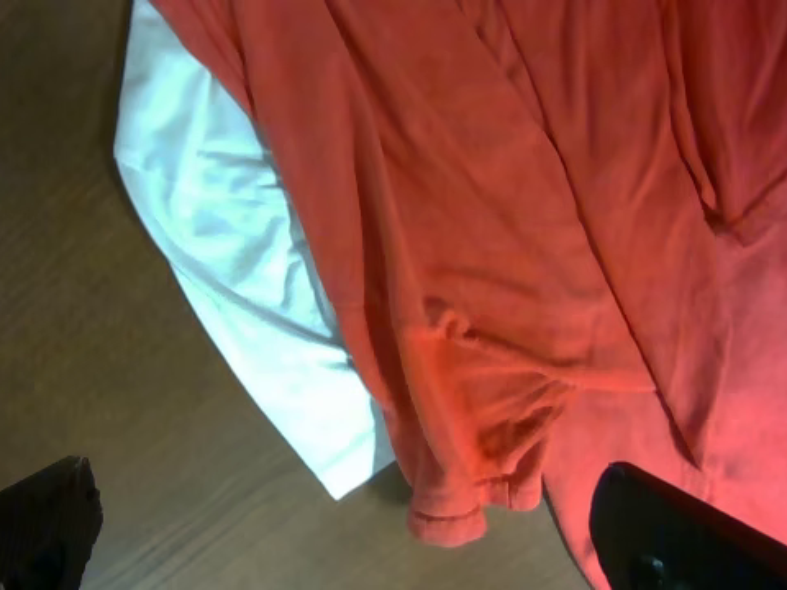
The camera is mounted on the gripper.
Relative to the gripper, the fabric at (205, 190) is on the left.
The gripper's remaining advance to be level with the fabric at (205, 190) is 18.7 cm.
